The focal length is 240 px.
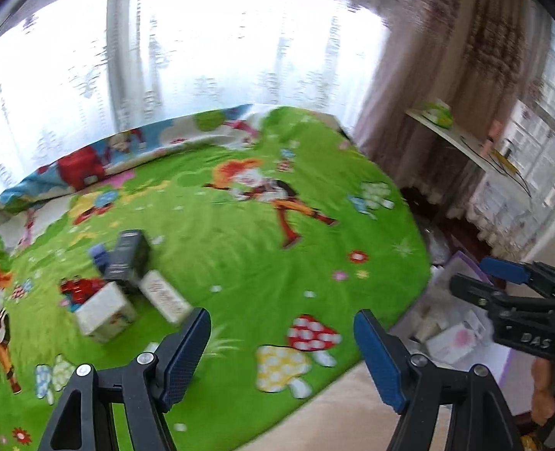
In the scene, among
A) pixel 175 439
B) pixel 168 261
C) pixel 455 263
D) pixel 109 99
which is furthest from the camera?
pixel 109 99

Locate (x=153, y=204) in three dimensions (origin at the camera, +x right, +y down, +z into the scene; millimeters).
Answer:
(-220, -41, 383)

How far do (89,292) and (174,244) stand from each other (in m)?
0.146

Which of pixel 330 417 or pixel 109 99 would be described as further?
pixel 109 99

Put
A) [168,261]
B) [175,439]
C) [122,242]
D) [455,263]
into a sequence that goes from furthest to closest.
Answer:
[455,263] > [168,261] > [122,242] > [175,439]

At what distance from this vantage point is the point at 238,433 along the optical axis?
0.553 ft

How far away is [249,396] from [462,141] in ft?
3.679

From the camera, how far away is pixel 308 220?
0.393 metres

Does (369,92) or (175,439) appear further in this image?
(369,92)

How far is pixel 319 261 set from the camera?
33.6cm

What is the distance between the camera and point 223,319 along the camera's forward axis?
260 millimetres

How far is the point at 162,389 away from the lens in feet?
0.186

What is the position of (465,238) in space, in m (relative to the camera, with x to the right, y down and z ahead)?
(1.405, 0.062, 1.374)

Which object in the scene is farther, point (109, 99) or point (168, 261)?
point (109, 99)

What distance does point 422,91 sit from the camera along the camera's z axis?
78.7 centimetres

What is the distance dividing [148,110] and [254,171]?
0.332 metres

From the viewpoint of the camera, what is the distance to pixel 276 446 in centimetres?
14.2

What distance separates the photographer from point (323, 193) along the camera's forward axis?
1.443 feet

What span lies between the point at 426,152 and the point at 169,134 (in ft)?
4.979

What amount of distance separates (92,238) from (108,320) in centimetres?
19.4

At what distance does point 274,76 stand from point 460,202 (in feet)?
4.787

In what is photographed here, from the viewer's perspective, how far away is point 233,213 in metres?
0.386

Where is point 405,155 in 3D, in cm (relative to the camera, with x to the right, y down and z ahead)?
(72.2, -41.4, 117.4)
